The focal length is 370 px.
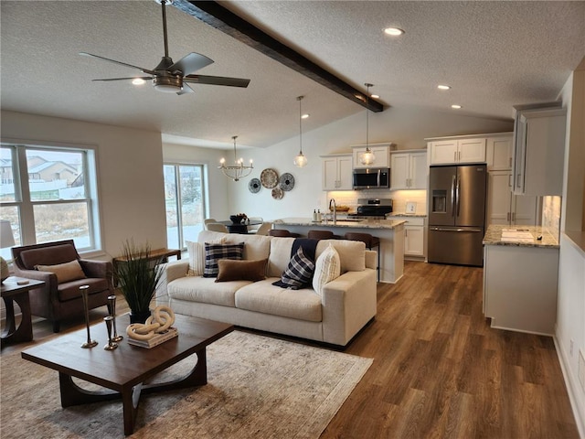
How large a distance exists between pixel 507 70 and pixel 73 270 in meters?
5.02

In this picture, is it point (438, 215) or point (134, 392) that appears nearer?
point (134, 392)

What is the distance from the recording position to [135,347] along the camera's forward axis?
2.48 meters

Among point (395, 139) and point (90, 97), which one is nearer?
point (90, 97)

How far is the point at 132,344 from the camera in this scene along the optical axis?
2518 mm

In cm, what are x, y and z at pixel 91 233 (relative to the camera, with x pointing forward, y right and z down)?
(540, -293, 21)

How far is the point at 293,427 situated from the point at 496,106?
16.5ft

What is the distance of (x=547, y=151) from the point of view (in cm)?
361

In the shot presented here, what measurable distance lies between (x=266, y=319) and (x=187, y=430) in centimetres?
141

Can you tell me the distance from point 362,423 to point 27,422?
2149mm

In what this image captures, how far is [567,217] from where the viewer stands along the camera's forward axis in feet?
10.7

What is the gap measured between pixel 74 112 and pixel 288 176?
16.4 ft

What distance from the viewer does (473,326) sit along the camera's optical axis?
12.5 feet

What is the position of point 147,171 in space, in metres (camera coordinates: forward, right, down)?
(6.03, -2.36, -0.78)

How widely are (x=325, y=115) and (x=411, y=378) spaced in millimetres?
5804

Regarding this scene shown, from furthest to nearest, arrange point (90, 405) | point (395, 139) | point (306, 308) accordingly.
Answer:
point (395, 139)
point (306, 308)
point (90, 405)

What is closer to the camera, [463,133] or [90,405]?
[90,405]

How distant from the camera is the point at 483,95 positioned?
461 centimetres

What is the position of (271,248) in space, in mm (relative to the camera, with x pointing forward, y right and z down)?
(4277, -249, 333)

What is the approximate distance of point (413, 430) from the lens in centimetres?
225

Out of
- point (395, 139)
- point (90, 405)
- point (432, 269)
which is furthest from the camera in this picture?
point (395, 139)

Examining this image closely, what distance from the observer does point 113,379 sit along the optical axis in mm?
2092

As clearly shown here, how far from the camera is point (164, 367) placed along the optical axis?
227 centimetres
